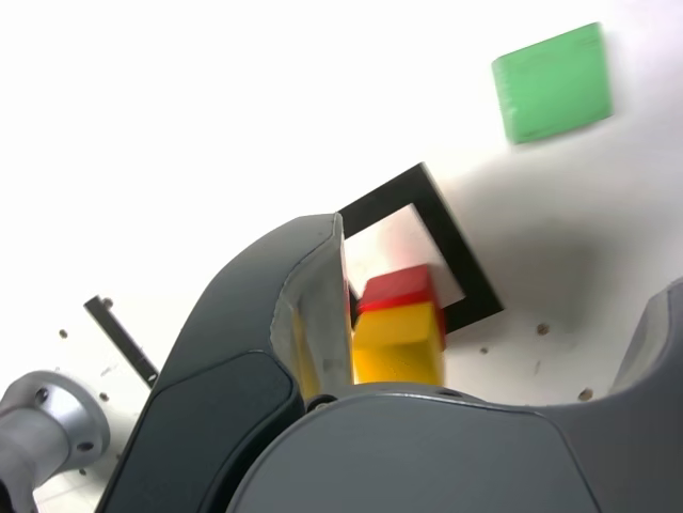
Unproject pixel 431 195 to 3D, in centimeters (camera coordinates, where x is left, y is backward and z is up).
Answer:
(-5.6, -24.8, 3.7)

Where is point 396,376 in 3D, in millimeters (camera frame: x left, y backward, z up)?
(-28, -203, -58)

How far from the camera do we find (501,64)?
0.186m

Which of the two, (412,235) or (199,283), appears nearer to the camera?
(412,235)

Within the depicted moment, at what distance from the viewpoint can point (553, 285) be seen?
0.250 meters

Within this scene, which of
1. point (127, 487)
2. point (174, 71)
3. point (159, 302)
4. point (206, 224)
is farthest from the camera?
point (159, 302)

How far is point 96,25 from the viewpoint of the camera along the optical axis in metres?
0.259

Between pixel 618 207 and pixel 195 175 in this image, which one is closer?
pixel 618 207

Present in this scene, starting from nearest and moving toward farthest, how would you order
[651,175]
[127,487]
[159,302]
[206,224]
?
[127,487], [651,175], [206,224], [159,302]

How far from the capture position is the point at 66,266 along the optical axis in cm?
33.0

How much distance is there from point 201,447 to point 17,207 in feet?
1.162

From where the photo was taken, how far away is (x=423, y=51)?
0.223m

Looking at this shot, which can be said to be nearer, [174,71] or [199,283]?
[174,71]

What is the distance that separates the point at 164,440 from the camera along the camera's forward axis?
2.48 inches

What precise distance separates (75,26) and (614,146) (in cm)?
32.8

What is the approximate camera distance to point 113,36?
0.259m

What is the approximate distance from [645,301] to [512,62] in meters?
0.162

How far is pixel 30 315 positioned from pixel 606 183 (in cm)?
44.4

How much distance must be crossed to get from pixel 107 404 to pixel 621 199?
42.6cm

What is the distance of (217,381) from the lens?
70 millimetres

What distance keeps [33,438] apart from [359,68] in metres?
0.388

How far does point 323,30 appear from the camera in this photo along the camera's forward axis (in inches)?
9.07

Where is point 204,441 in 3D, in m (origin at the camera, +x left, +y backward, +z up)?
(0.020, -0.062, -0.027)
